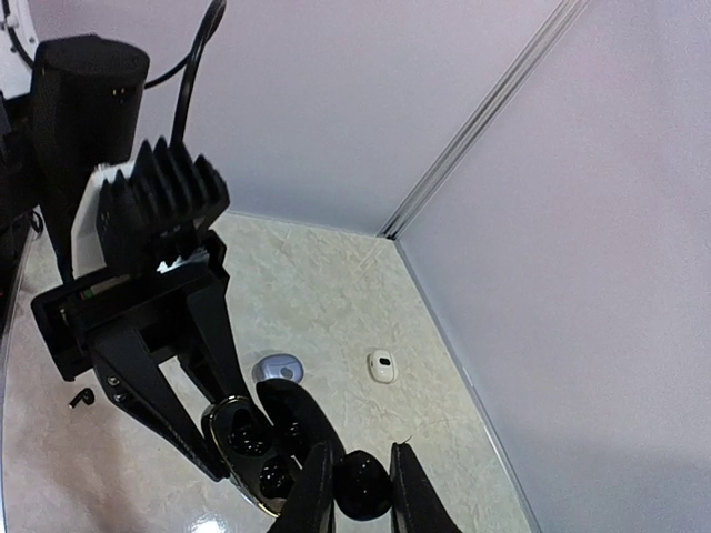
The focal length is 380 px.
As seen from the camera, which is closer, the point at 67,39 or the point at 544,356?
the point at 67,39

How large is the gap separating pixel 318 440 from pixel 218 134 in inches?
22.16

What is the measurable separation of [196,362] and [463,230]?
654 mm

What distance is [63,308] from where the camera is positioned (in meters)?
0.127

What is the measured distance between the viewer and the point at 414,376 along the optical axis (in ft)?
2.002

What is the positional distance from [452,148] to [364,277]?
0.334 m

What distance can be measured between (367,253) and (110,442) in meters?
0.587

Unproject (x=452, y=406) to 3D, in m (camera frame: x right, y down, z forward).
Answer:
(0.164, 0.242, 0.603)

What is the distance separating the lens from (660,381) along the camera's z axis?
0.411 metres

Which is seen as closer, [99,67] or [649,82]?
[99,67]

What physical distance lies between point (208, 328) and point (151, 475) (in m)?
0.283

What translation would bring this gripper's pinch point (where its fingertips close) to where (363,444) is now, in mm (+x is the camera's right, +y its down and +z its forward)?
(8, 189, 378)

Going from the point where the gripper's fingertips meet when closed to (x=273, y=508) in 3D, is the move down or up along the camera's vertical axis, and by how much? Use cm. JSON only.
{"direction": "down", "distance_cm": 3.5}

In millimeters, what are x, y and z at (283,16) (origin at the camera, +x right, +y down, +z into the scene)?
(-104, -355, 453)

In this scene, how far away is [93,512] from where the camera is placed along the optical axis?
9.74 inches

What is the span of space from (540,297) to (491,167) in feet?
0.902

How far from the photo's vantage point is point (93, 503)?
25.4cm

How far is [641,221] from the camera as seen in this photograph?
0.461m

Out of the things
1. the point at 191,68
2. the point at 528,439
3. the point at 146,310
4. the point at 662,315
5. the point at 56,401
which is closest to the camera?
the point at 191,68

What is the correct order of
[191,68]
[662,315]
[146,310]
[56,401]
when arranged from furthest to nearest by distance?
[662,315] > [56,401] > [146,310] > [191,68]

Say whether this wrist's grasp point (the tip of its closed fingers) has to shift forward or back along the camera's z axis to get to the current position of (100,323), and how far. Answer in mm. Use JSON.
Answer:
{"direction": "forward", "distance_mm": 34}

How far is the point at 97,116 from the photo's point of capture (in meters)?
0.140

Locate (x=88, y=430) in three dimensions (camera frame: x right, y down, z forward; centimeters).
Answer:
(-27.9, 17.1, 29.8)

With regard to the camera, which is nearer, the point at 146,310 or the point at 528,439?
the point at 146,310

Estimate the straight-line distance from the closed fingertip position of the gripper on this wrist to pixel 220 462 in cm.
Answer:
7.2

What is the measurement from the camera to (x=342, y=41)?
516 mm

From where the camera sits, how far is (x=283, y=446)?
13.0cm
